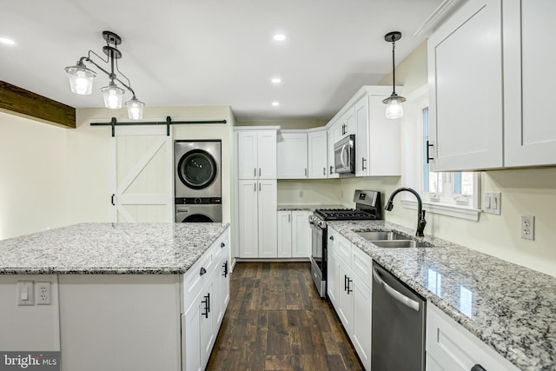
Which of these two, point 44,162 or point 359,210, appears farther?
point 44,162

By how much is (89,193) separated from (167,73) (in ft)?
8.26

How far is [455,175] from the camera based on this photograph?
1.90 meters

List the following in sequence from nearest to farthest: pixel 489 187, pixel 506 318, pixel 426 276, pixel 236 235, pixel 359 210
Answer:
pixel 506 318 < pixel 426 276 < pixel 489 187 < pixel 359 210 < pixel 236 235

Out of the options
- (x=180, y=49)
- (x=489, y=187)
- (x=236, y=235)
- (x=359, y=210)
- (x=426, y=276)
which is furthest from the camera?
(x=236, y=235)

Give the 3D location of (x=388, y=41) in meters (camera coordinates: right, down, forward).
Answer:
(0.90, -1.17, 2.11)

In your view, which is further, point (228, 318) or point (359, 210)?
point (359, 210)

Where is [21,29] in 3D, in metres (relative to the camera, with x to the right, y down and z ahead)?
(-1.95, -1.18, 1.98)

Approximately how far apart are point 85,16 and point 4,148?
14.8 feet

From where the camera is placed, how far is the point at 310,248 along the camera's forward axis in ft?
14.0

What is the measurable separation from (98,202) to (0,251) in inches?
104

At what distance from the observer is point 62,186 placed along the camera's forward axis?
15.6 ft

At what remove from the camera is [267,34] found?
2.03 meters

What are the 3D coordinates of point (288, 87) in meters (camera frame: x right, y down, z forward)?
(0.13, -1.19, 3.16)

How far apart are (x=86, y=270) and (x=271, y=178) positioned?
10.4ft

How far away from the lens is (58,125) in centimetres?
379

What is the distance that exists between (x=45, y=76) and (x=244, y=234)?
10.4 feet

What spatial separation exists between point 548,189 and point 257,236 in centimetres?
359

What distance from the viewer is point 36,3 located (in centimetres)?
169

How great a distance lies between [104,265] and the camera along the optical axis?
1.31 m

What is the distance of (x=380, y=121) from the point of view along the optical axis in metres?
2.51

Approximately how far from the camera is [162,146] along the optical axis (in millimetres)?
3934

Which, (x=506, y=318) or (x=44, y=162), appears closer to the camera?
(x=506, y=318)
